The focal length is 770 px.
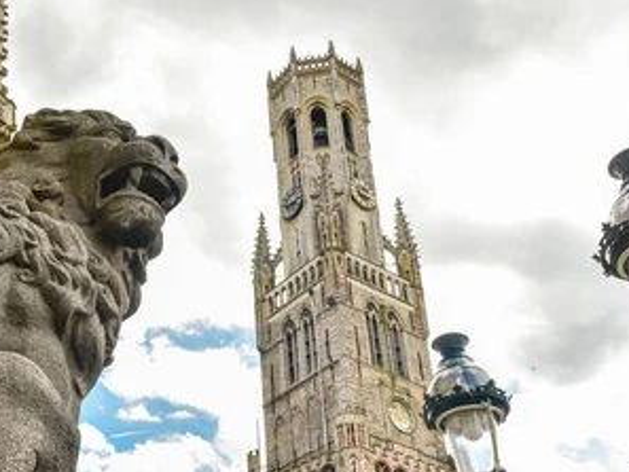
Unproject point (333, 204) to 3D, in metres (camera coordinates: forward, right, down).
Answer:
(58.68, 1.28, -2.28)

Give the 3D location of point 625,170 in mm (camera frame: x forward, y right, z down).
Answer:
(5732, 2089, -427)

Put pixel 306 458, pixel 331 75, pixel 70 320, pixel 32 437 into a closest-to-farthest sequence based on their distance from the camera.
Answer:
pixel 32 437
pixel 70 320
pixel 306 458
pixel 331 75

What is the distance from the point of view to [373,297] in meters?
54.0

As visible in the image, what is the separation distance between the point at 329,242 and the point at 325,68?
822 inches

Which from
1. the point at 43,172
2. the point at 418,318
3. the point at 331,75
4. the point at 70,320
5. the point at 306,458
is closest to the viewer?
the point at 70,320

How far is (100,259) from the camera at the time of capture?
2.50m

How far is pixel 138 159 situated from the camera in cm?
273

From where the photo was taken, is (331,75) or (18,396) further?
(331,75)

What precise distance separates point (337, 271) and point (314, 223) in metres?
5.84

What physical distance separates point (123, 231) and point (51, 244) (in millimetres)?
338

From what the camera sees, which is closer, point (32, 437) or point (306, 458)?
point (32, 437)

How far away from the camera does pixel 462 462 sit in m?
6.33

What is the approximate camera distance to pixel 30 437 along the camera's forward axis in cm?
176

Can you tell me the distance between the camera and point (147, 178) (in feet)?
9.06

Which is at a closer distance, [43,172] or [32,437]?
[32,437]

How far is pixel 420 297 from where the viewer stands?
190 feet

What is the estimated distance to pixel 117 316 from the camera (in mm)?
2494

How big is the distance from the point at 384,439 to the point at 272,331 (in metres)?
12.4

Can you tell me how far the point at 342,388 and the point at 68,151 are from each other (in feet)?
150

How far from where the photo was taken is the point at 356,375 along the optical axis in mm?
48490

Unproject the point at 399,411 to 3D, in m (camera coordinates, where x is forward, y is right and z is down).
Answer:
(49.30, 5.26, 11.10)

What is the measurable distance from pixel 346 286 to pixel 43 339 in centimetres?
5080
